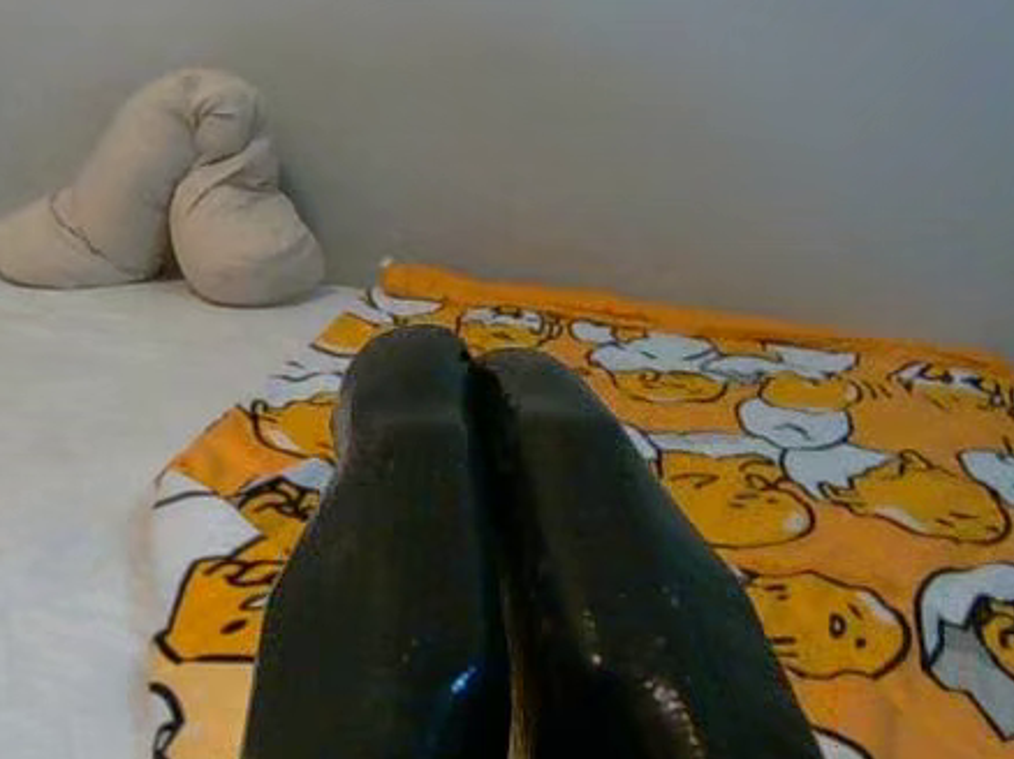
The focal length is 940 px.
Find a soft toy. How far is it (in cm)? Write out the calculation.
Location: (179, 179)
Opposite edges: (154, 276), (174, 76)
Apparent span = √((174 − 154)² + (276 − 76)²) = 201 px
True span ≈ 27.5 cm
Depth = focal length × true span / apparent span = 940 × 27.5 / 201 = 128.6 cm
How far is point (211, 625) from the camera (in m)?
0.524
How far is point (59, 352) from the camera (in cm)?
100.7
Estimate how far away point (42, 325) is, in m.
1.088
